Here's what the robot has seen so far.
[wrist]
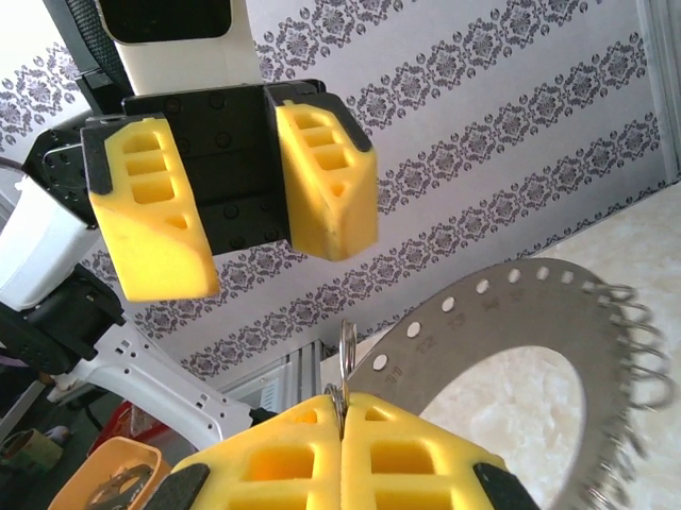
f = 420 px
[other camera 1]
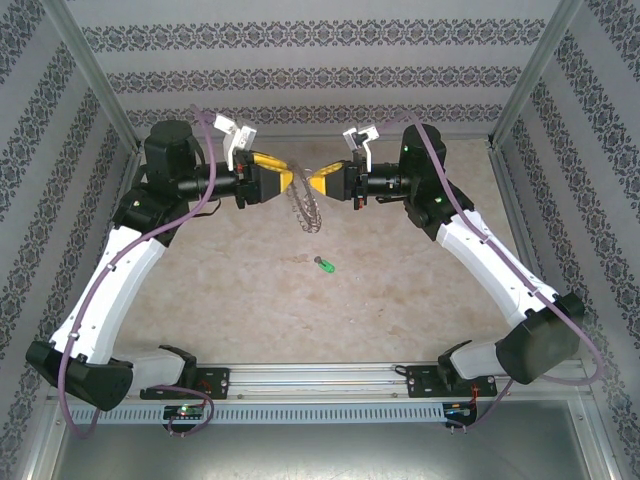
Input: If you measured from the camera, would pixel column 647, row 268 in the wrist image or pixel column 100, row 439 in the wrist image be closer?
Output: pixel column 647, row 268 in the wrist image
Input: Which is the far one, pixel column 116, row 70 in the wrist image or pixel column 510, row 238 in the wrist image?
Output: pixel column 510, row 238 in the wrist image
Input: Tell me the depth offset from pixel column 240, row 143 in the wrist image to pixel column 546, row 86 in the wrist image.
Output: ~48.3 centimeters
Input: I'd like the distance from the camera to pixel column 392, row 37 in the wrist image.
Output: ~60.6 centimeters
